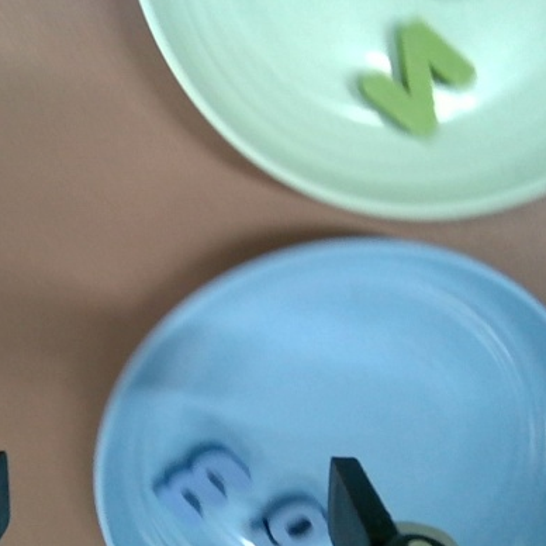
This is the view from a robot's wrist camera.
Relative to the gripper's current aim, how far over and up or down is the blue plate at pixel (398, 355)?
right 9.0 cm and up 2.5 cm
Camera-to-blue plate at pixel (398, 355) range?
22.2 cm
